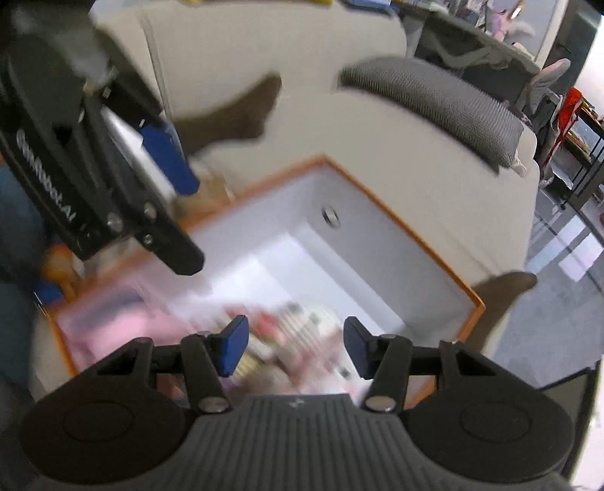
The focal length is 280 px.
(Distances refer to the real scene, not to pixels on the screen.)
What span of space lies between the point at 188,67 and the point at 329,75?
0.369 m

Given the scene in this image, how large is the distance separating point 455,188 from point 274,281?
385 millimetres

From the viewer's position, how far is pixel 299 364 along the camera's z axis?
20.3cm

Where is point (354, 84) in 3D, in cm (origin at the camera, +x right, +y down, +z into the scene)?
(14.2, -43.6, 67.5)

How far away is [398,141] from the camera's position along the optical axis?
535mm

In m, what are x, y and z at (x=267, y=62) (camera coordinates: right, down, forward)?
(-0.071, -0.392, 0.518)

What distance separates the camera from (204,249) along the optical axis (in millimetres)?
257

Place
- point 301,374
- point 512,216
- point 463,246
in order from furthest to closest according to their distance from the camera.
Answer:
point 512,216 > point 463,246 > point 301,374

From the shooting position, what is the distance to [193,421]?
49 mm

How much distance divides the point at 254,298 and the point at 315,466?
268mm

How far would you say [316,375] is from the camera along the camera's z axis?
0.199 metres

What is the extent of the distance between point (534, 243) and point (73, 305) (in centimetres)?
153.2

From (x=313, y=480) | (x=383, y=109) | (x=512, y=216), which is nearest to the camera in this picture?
(x=313, y=480)

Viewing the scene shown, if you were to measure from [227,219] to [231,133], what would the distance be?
288 mm

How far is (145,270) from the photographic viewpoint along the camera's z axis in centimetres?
21.1

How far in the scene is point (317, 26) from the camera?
547 mm

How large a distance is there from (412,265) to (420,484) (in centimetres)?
25.0

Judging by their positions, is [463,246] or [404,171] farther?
[404,171]

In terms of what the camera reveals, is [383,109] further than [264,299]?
Yes

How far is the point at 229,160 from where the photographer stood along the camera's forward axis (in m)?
0.440

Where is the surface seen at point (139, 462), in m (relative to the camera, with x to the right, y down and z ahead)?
(-0.029, 0.039, 0.034)

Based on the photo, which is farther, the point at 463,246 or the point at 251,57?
the point at 251,57

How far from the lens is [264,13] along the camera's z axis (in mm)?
456
